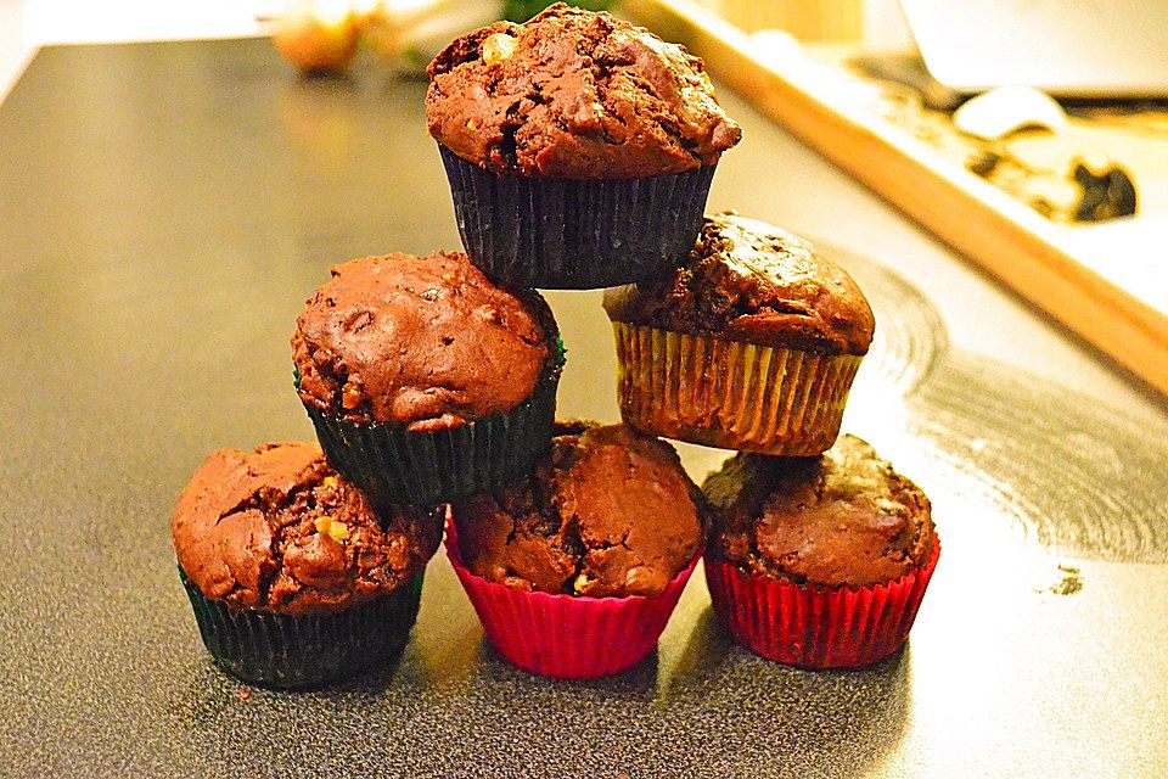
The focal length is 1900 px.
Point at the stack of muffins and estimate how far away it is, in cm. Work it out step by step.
Pixel: (494, 437)
Edge pixels: (196, 614), (823, 261)
Apparent span = √((823 - 196)² + (614 - 261)²) = 720 px
Physical span ≈ 18.8 cm
Depth = focal length × physical span / apparent span = 1900 × 18.8 / 720 = 49.6 cm
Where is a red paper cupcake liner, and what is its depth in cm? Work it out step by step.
Pixel: (567, 625)
Edge pixels: (475, 610), (660, 637)
Apparent span = √((660 - 475)² + (637 - 610)²) = 187 px
Physical span ≈ 5.0 cm
Depth = focal length × physical span / apparent span = 1900 × 5.0 / 187 = 50.8 cm
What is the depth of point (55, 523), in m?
0.59
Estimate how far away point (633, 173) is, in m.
0.47
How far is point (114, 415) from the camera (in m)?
0.67
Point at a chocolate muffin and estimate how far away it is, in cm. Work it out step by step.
Pixel: (297, 565)
Edge pixels: (180, 497), (406, 635)
Apparent span = √((406 - 180)² + (635 - 497)²) = 265 px
Physical span ≈ 7.0 cm
Depth = focal length × physical span / apparent span = 1900 × 7.0 / 265 = 50.2 cm
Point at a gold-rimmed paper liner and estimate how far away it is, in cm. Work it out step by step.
Pixel: (731, 392)
Edge pixels: (617, 373), (841, 409)
Apparent span = √((841 - 617)² + (409 - 373)²) = 227 px
Physical span ≈ 6.1 cm
Depth = focal length × physical span / apparent span = 1900 × 6.1 / 227 = 51.1 cm
